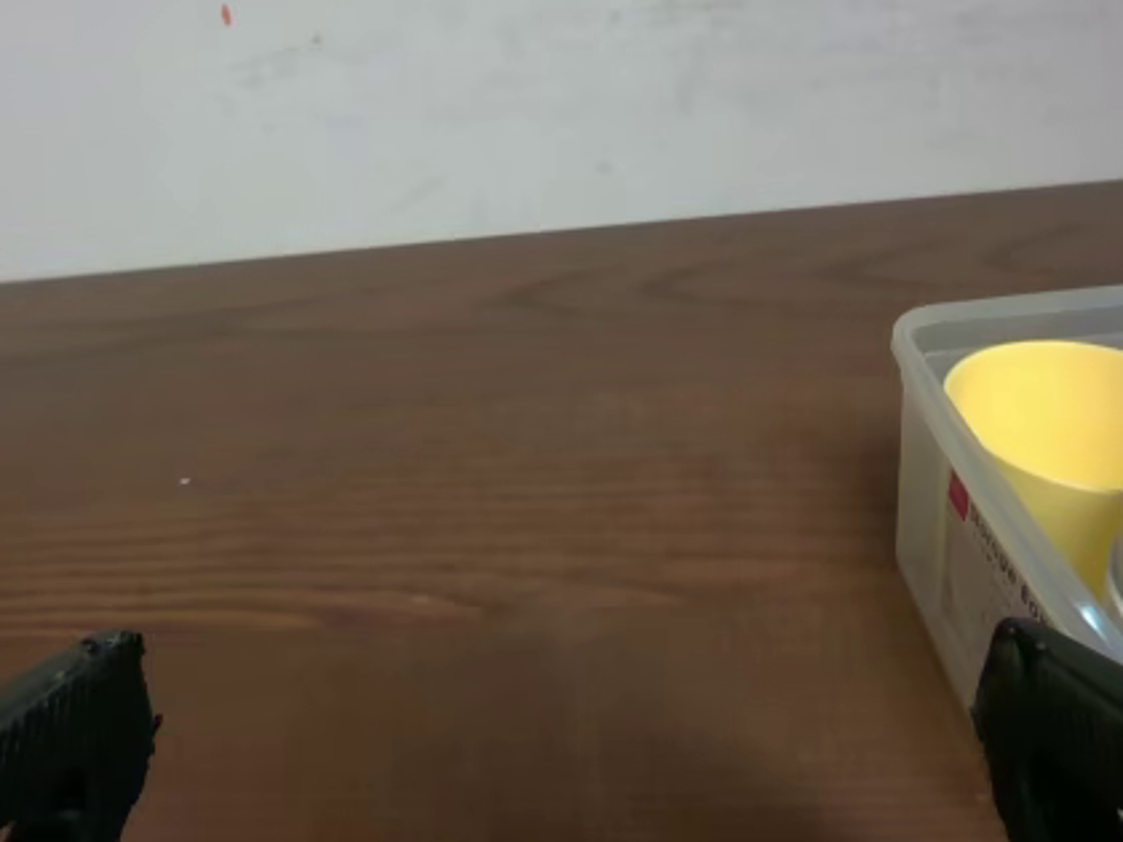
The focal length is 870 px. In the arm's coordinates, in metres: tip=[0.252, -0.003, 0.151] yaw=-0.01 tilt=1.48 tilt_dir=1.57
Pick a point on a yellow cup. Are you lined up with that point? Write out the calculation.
Yellow cup: at (1076, 426)
Spot straight below the gripper: below the image
Error right in the image ≈ 0.165 m
Error up in the image ≈ 0.164 m
Image right, in the arm's axes = (cos(yaw), sin(yaw)) = (cos(-0.01), sin(-0.01)) = (1.000, -0.010)
Image up, in the arm's axes = (-sin(yaw), cos(yaw)) = (0.010, 1.000)
Move = error right × image right + error up × image up = 0.165 × (1.000, -0.010) + 0.164 × (0.010, 1.000) = (0.167, 0.162) m
Goal = tip + move = (0.252, -0.003) + (0.167, 0.162) = (0.419, 0.159) m
Length of the move = √(0.167² + 0.162²) = 0.233 m
Lined up (within 0.02 m)? 0.233 ≥ 0.02, so no
